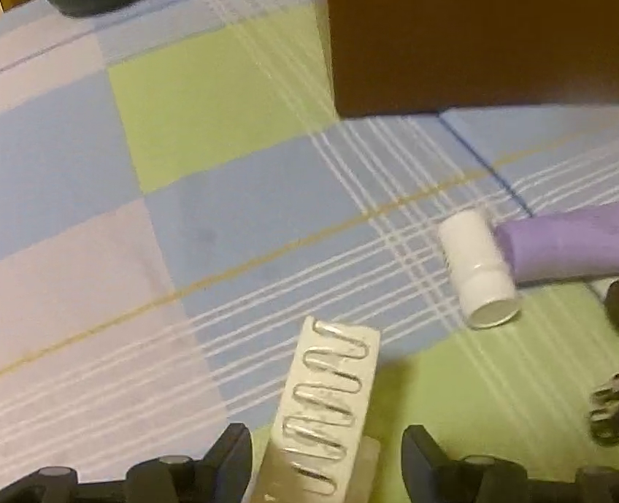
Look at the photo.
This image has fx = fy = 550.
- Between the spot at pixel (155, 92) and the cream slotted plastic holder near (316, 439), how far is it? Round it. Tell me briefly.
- About 27 centimetres, straight-line.
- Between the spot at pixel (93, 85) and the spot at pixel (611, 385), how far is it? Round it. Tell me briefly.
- About 37 centimetres, straight-line.
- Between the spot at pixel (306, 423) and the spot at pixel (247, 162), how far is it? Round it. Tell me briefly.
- About 17 centimetres, straight-line.
